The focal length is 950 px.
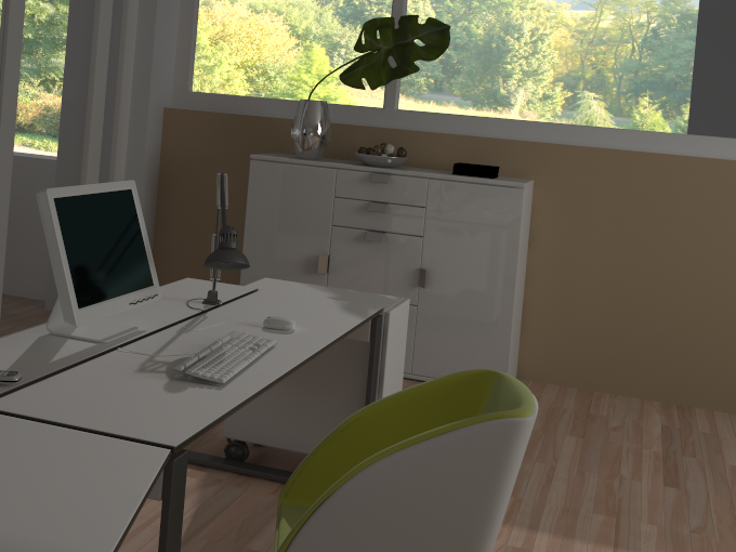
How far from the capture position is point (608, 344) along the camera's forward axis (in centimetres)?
522

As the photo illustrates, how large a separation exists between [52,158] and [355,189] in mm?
1593

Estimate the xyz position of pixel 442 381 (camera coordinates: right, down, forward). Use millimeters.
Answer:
(181, 253, 2406)

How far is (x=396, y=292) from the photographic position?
201 inches

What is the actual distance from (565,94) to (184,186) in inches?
92.2

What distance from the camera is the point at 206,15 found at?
5713 mm

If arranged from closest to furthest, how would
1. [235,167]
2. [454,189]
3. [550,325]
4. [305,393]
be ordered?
[305,393] < [454,189] < [550,325] < [235,167]

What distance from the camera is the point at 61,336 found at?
2.79 m

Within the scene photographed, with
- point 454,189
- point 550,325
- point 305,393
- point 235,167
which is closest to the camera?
point 305,393

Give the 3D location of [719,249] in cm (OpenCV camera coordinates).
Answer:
(182, -14, 498)

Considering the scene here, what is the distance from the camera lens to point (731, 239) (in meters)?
4.96

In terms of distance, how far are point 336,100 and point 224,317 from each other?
8.74 feet

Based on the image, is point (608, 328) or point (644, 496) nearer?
point (644, 496)

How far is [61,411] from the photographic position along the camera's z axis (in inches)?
85.9

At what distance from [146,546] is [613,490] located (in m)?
1.83

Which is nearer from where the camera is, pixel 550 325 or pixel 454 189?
pixel 454 189

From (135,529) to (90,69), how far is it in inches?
110

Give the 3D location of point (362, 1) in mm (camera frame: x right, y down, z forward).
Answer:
(-35, -1600, 5425)

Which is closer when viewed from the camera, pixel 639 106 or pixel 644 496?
pixel 644 496

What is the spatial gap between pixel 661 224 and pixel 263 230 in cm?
214

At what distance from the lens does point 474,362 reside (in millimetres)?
5054

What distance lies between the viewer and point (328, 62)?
218 inches

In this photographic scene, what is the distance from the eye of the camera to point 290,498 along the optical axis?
7.99ft
